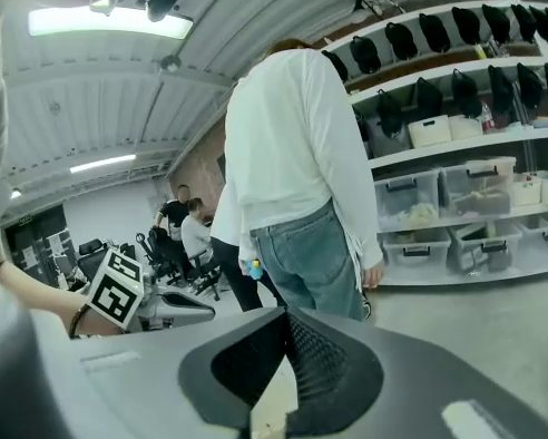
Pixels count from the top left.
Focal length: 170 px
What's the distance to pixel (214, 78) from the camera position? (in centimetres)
The camera sees pixel (214, 78) at a depth of 194.9 cm.

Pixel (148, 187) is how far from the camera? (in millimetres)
From where the picture was taken, pixel (148, 187) is about 4457 mm away.

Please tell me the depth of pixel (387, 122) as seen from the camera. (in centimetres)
Pixel (387, 122) lies at roughly 74.5 cm from the camera.

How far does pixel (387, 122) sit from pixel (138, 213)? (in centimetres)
Straight-line distance, pixel (138, 213) to pixel (387, 122): 575.3 cm.

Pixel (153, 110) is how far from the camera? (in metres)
From the viewpoint of this photo, pixel (153, 110) is 2.244 m away.

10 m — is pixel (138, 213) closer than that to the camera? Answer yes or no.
yes

